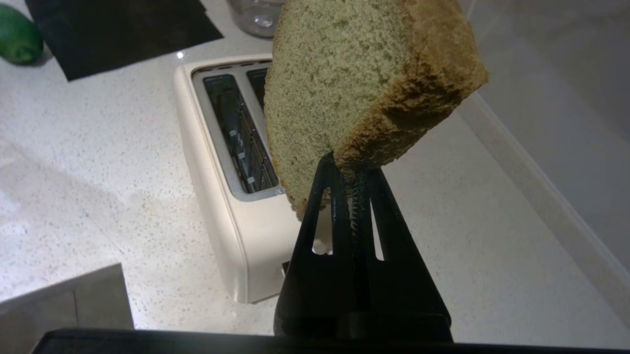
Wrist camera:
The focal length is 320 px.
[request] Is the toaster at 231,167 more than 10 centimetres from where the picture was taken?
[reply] Yes
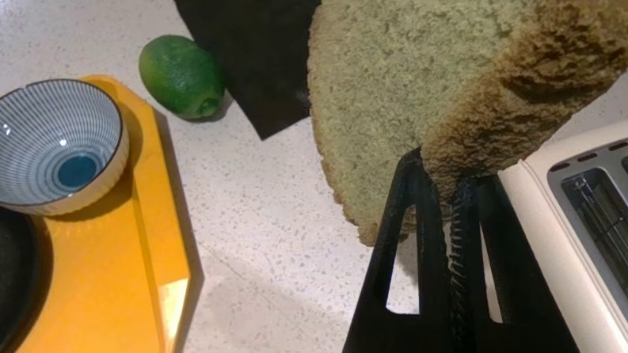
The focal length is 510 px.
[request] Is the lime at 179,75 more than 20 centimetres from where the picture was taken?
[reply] Yes
